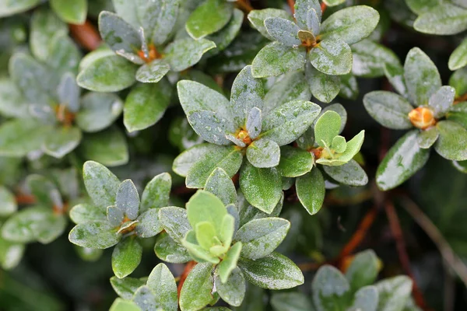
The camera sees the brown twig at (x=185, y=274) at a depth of 26.3 centimeters.
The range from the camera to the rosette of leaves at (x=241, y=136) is 25.1 centimeters.
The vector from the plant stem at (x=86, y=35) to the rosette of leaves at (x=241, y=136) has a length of 11.1 centimeters.
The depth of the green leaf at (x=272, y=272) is 24.1 centimeters.
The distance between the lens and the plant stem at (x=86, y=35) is 33.1 centimeters.
